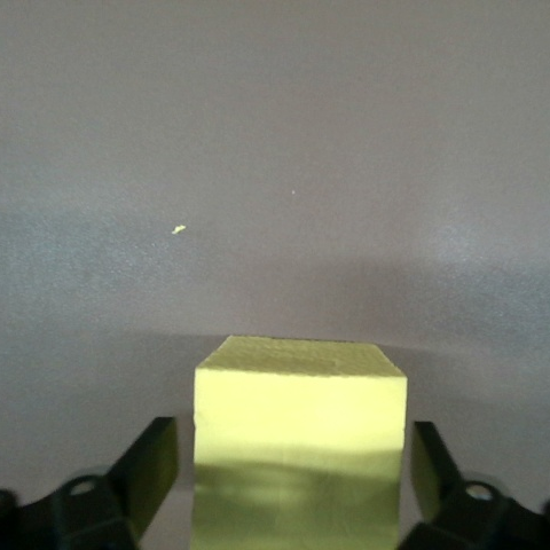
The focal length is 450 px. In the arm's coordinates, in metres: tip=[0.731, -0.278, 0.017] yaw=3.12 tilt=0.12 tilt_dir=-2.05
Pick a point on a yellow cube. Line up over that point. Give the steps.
Yellow cube: at (298, 440)
Going straight down, the gripper lands at: (294, 447)
Gap right in the picture ≈ 0.002 m
Gap up in the picture ≈ 0.016 m
Picture right, in the arm's axes = (cos(yaw), sin(yaw)) = (cos(3.12), sin(3.12)) = (-1.000, 0.022)
Picture up, in the arm's axes = (-sin(yaw), cos(yaw)) = (-0.022, -1.000)
Move = gap right × picture right + gap up × picture up = 0.002 × (-1.000, 0.022) + 0.016 × (-0.022, -1.000) = (-0.002, -0.016) m
New position = tip + move = (0.731, -0.278) + (-0.002, -0.016) = (0.729, -0.294) m
Distance to move = √((-0.002)² + (-0.016)²) = 0.016 m
Lined up before the move (within 0.02 m)? 0.016 < 0.02, so yes
